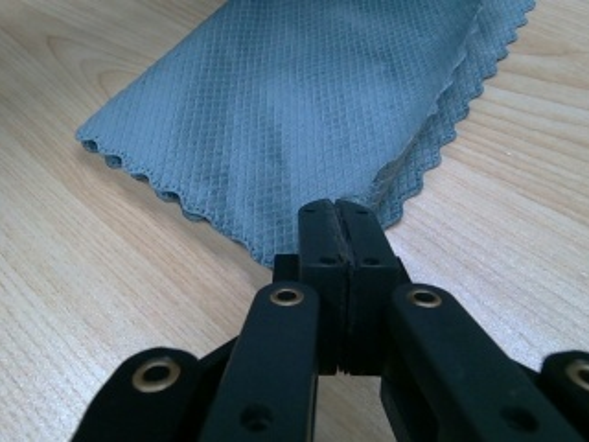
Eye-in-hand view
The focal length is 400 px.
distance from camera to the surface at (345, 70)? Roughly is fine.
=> 0.16 metres, roughly.
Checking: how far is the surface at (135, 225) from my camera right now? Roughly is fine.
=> 0.13 metres or so.
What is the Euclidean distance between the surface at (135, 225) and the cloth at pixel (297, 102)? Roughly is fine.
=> Estimated: 0.07 metres.
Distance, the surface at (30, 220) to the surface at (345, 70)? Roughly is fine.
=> ~0.13 metres
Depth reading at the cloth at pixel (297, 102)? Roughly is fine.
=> About 0.15 metres.
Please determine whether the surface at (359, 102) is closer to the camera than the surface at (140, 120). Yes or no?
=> no
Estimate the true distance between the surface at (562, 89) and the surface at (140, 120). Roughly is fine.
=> It's about 0.15 metres.
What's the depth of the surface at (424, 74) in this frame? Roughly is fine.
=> I'd estimate 0.16 metres.
